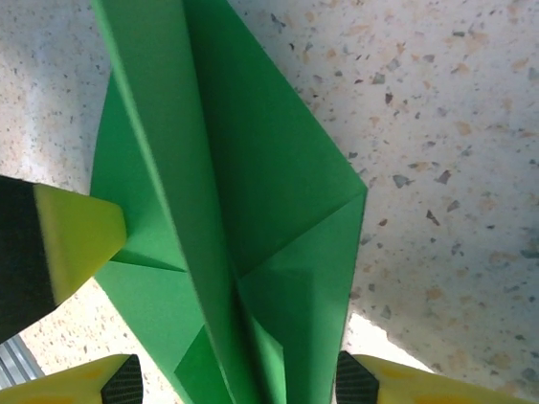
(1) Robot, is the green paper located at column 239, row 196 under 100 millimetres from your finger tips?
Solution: Yes.
